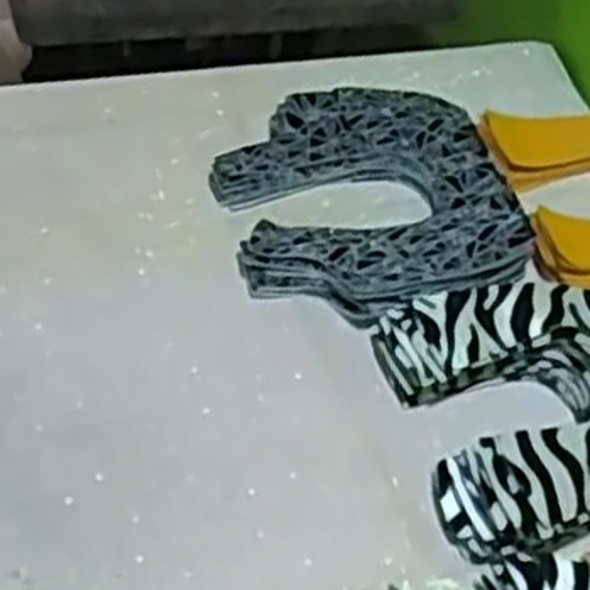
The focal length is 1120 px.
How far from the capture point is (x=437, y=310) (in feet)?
2.17

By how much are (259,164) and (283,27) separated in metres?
0.21

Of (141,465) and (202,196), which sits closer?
(141,465)

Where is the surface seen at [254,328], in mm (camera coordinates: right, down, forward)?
(-25, 20, 693)

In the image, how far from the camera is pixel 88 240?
28.22 inches

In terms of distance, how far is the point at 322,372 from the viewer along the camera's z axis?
2.244ft

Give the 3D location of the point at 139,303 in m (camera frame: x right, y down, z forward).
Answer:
(-0.096, 0.005, 0.691)

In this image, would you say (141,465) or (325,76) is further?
(325,76)

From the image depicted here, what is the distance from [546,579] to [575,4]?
51.2cm

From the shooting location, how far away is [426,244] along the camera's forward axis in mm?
712

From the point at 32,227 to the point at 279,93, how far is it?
212 mm

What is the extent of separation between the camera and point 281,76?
828 millimetres

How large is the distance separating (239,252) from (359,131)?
0.13 metres

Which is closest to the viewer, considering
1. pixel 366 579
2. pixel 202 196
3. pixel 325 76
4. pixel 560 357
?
pixel 366 579

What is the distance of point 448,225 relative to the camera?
0.73 m

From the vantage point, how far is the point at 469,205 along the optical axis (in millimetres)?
735

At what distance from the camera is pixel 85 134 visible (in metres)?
0.77

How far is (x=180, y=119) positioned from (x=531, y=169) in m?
0.25

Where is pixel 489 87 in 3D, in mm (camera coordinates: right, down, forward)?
(150, -161, 862)

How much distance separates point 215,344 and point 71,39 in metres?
0.34

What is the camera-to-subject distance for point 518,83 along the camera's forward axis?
0.87 m

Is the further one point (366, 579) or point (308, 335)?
point (308, 335)

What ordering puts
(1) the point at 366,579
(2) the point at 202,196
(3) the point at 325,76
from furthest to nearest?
(3) the point at 325,76 > (2) the point at 202,196 > (1) the point at 366,579
